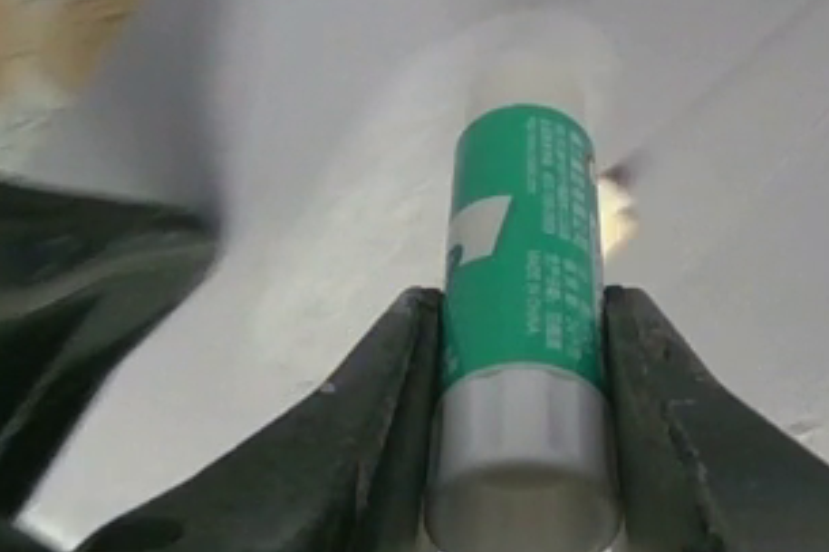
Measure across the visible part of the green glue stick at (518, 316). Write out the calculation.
Actual size ≈ 1.7 cm
Edges: (444, 316), (599, 316)
Apparent size = 599 - 444 = 155 px
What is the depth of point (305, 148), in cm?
22.7
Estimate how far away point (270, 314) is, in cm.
24.1
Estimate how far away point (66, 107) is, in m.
0.233
